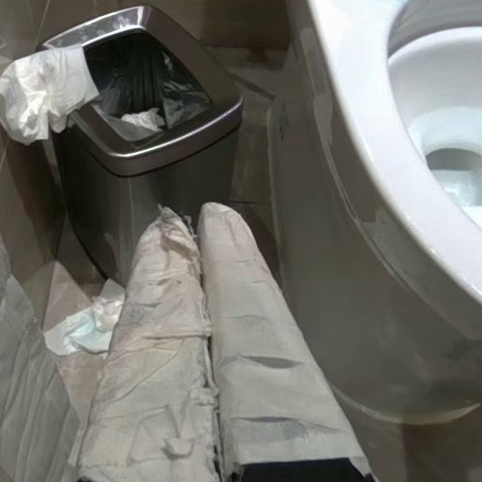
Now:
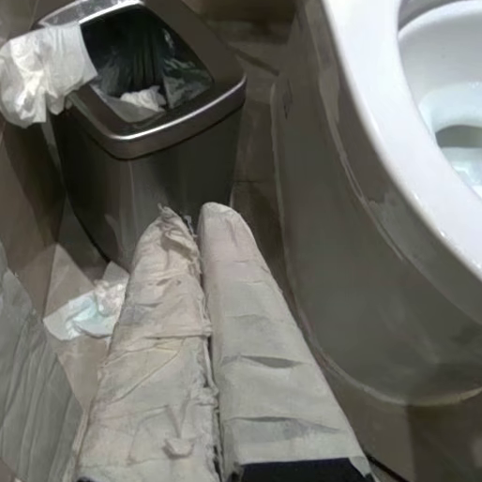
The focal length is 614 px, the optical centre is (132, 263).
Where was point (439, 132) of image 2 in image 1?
[429, 155]
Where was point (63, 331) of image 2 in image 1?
[60, 346]
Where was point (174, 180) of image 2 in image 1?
[172, 198]
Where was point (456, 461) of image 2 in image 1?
[448, 480]
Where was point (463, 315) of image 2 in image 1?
[450, 327]
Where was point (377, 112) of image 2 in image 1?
[367, 131]
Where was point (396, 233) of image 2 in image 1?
[385, 247]
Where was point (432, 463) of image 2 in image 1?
[425, 481]
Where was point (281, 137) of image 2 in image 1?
[277, 159]
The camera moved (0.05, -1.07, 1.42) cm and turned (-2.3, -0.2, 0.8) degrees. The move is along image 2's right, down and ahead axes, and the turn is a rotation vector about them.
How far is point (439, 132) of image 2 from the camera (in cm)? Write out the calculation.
In image 1: (429, 155)
Lens distortion: small
Without the rotation = (429, 155) rotated by (2.3, 0.2, -0.8) degrees = (432, 125)
Parallax in x = 432 - 439 = -7 px, too small to triangulate
Depth: about 66.0 cm
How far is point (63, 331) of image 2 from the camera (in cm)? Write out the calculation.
In image 1: (60, 346)
Lens distortion: small
Without the rotation = (60, 346) rotated by (2.3, 0.2, -0.8) degrees = (63, 322)
Parallax in y = 322 - 331 = -9 px, too small to triangulate
Depth: about 83.5 cm
